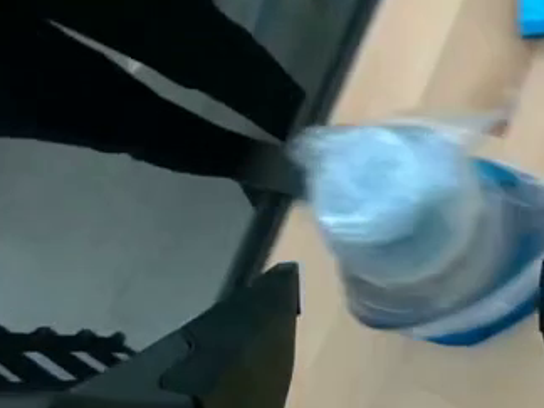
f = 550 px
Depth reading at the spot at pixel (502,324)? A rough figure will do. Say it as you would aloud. twenty-one centimetres
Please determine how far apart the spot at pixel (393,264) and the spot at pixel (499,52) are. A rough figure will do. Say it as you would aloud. twenty centimetres
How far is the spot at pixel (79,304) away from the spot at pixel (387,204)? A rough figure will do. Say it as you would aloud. one hundred forty-one centimetres
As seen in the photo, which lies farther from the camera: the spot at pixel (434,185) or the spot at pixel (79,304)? the spot at pixel (79,304)
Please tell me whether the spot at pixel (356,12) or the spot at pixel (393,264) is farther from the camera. the spot at pixel (356,12)
